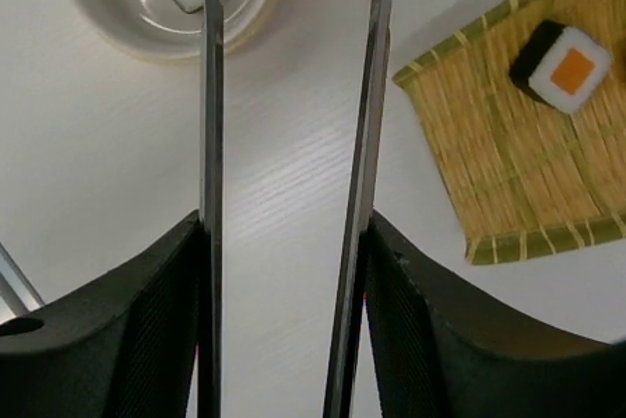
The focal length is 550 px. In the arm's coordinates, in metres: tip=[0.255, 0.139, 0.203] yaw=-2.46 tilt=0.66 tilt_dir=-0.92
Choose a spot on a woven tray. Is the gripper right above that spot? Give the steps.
Woven tray: at (542, 182)
Where the gripper would land: (280, 109)
Gap right in the picture ≈ 0.157 m
Gap up in the picture ≈ -0.038 m
Picture right, in the arm's axes = (cos(yaw), sin(yaw)) = (cos(-2.46), sin(-2.46)) = (-0.777, -0.630)
Picture up, in the arm's axes = (-sin(yaw), cos(yaw)) = (0.630, -0.777)
Move = gap right × picture right + gap up × picture up = 0.157 × (-0.777, -0.630) + (-0.038) × (0.630, -0.777) = (-0.146, -0.069) m
Target = tip + move = (0.255, 0.139) + (-0.146, -0.069) = (0.109, 0.070) m
Distance to move = √((-0.146)² + (-0.069)²) = 0.161 m
Lined up (within 0.02 m)? 0.161 ≥ 0.02, so no
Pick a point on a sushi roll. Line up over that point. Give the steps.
Sushi roll: at (562, 63)
Where the gripper would land: (280, 109)
Gap right in the picture ≈ 0.152 m
Gap up in the picture ≈ 0.033 m
Picture right, in the arm's axes = (cos(yaw), sin(yaw)) = (cos(-2.46), sin(-2.46)) = (-0.777, -0.630)
Picture up, in the arm's axes = (-sin(yaw), cos(yaw)) = (0.630, -0.777)
Move = gap right × picture right + gap up × picture up = 0.152 × (-0.777, -0.630) + 0.033 × (0.630, -0.777) = (-0.097, -0.121) m
Target = tip + move = (0.255, 0.139) + (-0.097, -0.121) = (0.158, 0.018) m
Distance to move = √((-0.097)² + (-0.121)²) = 0.155 m
Lined up to begin with (within 0.02 m)? 0.155 ≥ 0.02, so no
